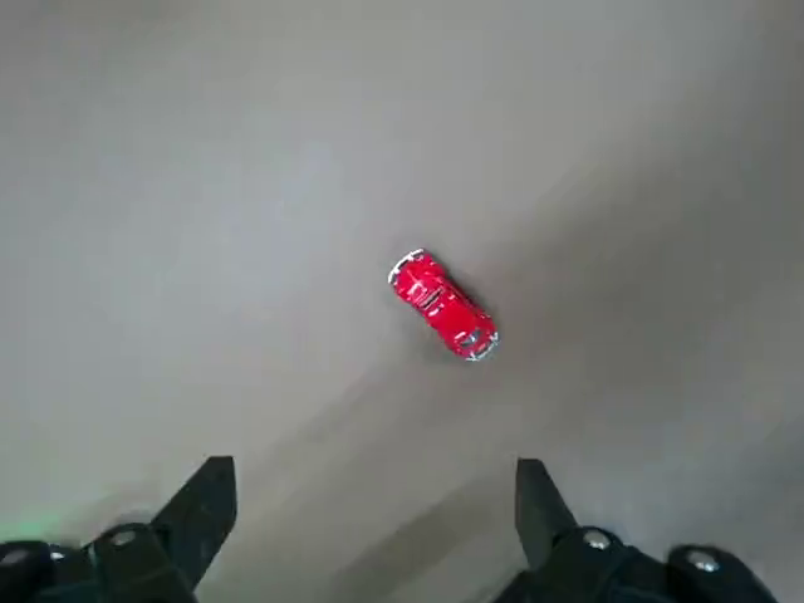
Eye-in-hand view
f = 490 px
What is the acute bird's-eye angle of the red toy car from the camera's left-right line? 45 degrees
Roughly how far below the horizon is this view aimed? 80 degrees
